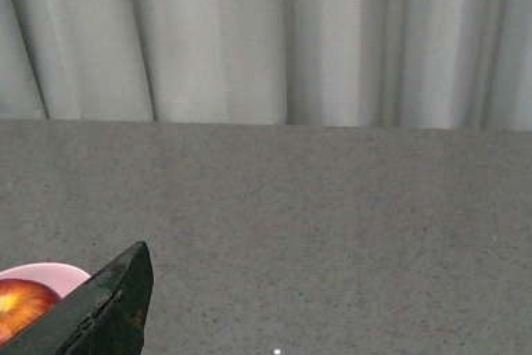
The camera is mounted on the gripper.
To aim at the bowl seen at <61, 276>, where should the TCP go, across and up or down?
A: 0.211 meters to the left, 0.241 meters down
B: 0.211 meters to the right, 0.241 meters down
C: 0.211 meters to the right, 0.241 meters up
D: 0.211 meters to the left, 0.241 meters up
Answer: A
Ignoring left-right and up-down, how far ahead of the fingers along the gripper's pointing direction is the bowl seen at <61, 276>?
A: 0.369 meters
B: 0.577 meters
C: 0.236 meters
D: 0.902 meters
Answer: C
